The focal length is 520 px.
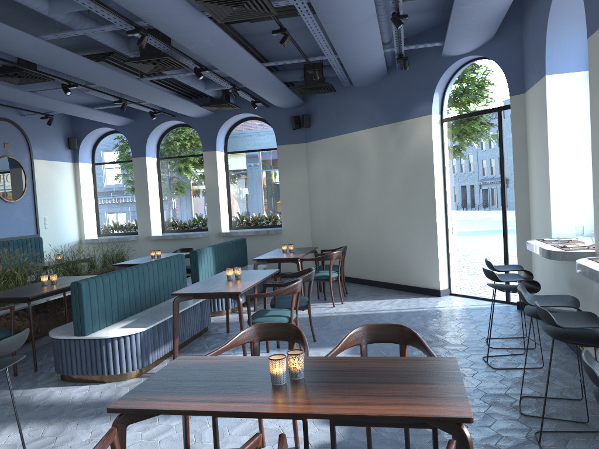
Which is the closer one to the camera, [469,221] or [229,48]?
[229,48]

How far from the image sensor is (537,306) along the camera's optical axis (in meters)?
3.06

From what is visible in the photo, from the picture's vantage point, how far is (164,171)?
11.5 meters

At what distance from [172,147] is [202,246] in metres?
2.35

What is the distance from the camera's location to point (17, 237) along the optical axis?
9619 millimetres

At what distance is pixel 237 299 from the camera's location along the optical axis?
4784 mm

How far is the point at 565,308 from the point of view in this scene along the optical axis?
506 cm

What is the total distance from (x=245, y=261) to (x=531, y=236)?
4809 millimetres

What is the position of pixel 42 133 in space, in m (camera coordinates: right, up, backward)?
(-5.19, 1.85, -10.49)

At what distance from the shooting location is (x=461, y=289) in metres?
7.60

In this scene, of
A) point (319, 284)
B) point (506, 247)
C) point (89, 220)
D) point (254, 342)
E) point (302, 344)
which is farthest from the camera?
point (89, 220)

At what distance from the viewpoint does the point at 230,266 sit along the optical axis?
846 centimetres

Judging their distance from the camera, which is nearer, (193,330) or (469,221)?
(193,330)

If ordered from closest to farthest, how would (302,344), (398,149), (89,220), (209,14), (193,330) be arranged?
(302,344) < (209,14) < (193,330) < (398,149) < (89,220)

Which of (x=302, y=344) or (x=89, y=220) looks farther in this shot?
(x=89, y=220)

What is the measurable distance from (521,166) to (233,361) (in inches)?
199

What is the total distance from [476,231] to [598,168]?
132 inches

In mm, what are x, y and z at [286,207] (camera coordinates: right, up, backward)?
(-254, 337, -10484)

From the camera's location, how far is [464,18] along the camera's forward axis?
220 inches

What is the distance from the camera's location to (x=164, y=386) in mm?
2342

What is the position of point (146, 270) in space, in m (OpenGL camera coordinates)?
(-1.71, -0.51, -5.79)

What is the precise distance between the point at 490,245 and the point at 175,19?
16.1 feet

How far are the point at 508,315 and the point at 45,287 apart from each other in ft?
17.8
